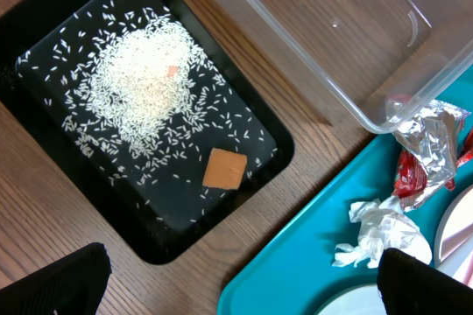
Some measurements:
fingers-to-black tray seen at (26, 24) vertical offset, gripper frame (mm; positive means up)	68
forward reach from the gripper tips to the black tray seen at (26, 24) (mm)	226
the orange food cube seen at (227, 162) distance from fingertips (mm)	193
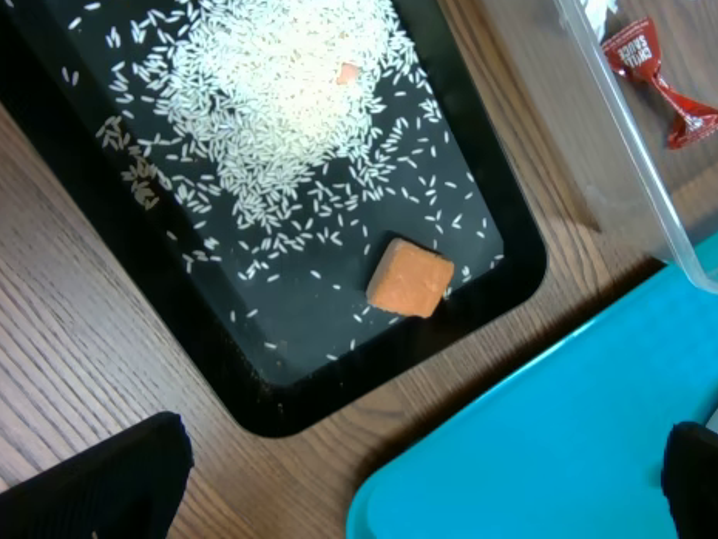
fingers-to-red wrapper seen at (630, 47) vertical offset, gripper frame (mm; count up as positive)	58
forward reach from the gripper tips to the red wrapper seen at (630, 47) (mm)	233
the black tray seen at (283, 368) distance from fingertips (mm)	217
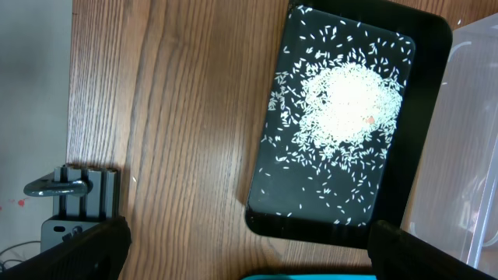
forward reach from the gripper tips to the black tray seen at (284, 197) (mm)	179
